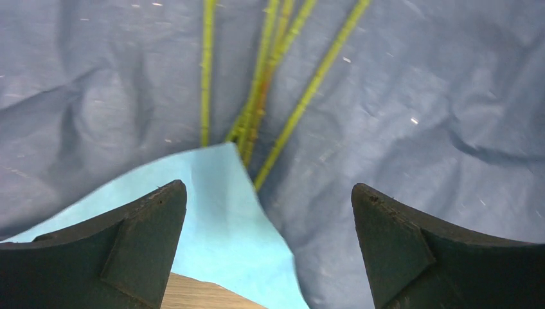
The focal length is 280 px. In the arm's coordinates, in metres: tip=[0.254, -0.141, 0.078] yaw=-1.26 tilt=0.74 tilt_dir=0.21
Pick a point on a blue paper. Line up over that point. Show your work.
Blue paper: pixel (233, 253)
Going straight down, the gripper lands at: (261, 168)
Error right in the picture: about -0.022 m
Error up in the picture: about -0.066 m
Picture right, in the arm's axes = (cos(yaw), sin(yaw)) = (cos(-1.26), sin(-1.26)) = (0.306, -0.952)
Picture up, in the arm's axes = (-sin(yaw), cos(yaw)) = (0.952, 0.306)
Move = error right * picture right + error up * picture up = -0.022 * (0.306, -0.952) + (-0.066) * (0.952, 0.306) = (-0.070, 0.001) m
New position = tip + move = (0.254, -0.141) + (-0.070, 0.001) = (0.184, -0.140) m
Length of the move = sqrt((-0.070)^2 + 0.001^2) = 0.070 m
Lined up before moving (within 0.02 m)? 0.070 >= 0.02, so no
